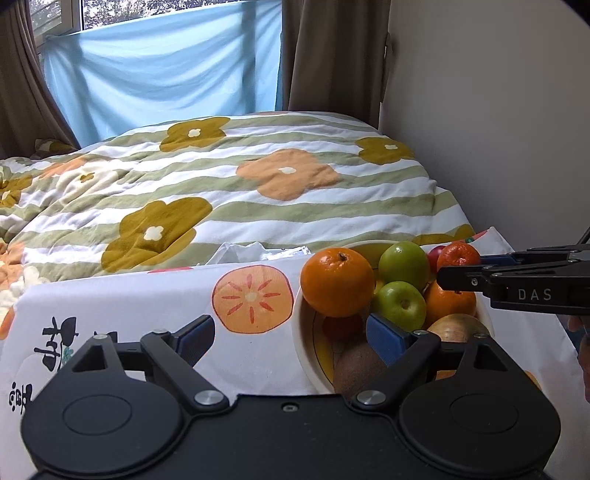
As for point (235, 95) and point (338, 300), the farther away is point (235, 95).
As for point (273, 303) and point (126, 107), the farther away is point (126, 107).
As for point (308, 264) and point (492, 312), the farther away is point (492, 312).
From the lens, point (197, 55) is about 41 inches away.
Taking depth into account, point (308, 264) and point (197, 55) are 55 inches apart.
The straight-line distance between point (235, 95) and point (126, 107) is 24 inches.
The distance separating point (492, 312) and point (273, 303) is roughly 10 inches.
